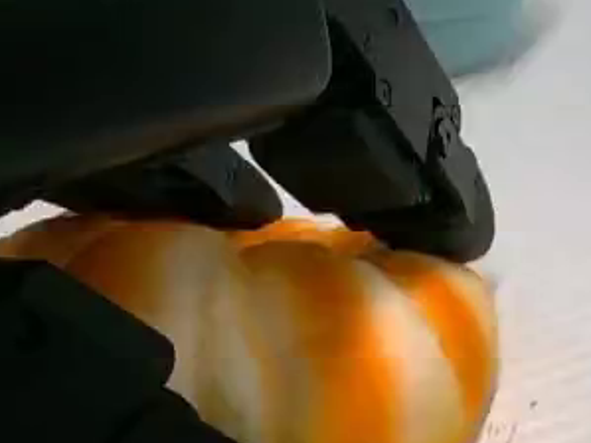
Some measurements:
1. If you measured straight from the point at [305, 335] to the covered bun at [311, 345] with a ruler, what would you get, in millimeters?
2 mm
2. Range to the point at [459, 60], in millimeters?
267 mm
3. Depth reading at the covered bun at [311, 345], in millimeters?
133 mm
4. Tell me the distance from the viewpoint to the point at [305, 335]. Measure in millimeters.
133 mm
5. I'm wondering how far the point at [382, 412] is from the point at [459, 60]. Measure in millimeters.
165 mm
